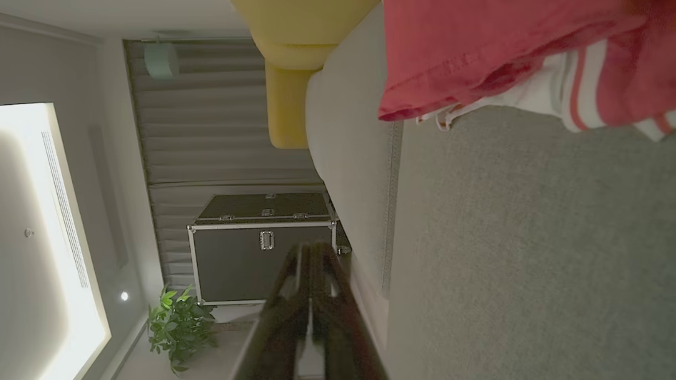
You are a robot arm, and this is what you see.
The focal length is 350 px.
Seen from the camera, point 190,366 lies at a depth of 3.12 meters.
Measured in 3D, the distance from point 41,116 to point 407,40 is 3.30 meters.
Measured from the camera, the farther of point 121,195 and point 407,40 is point 121,195.
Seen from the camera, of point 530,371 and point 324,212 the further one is point 324,212.
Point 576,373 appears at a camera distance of 0.14 meters.
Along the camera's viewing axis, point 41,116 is 2.51 meters out.
